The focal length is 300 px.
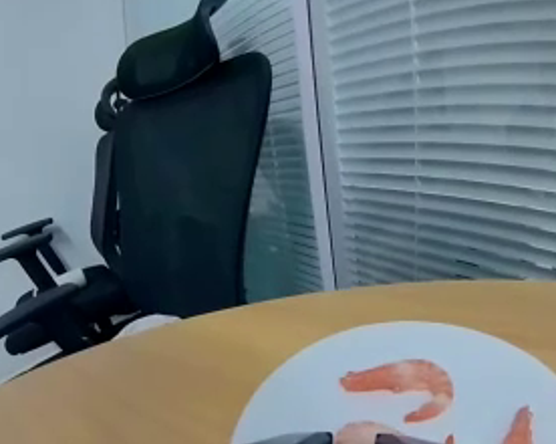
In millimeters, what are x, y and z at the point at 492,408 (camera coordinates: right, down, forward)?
(90, 78, 92)

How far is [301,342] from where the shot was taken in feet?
0.604

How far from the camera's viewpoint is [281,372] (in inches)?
5.68

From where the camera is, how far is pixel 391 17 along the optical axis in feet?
1.156

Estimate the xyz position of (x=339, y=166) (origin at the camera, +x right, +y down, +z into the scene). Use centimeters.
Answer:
(9.9, -9.4, 50.5)

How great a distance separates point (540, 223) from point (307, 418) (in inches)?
12.78

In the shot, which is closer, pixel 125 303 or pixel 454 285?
pixel 454 285

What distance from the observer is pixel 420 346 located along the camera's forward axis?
0.140 meters

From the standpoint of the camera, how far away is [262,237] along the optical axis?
2.403ft

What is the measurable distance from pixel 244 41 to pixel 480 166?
20.64 inches

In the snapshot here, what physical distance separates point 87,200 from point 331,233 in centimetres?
129.6

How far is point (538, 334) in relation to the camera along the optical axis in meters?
0.135

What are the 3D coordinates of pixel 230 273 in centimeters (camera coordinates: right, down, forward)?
(-8.5, 8.9, 54.2)

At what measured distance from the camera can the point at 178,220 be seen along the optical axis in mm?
623

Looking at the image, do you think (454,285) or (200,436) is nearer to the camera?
(200,436)

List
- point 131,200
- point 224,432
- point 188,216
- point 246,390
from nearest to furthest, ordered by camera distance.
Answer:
point 224,432 < point 246,390 < point 188,216 < point 131,200

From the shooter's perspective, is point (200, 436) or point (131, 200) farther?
point (131, 200)

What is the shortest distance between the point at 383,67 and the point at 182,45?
396mm

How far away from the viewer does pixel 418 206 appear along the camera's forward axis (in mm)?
397

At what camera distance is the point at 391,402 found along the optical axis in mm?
113

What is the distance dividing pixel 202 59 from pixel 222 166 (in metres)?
0.198

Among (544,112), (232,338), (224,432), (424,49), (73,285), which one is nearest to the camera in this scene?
(224,432)

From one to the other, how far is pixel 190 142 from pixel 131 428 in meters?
0.522
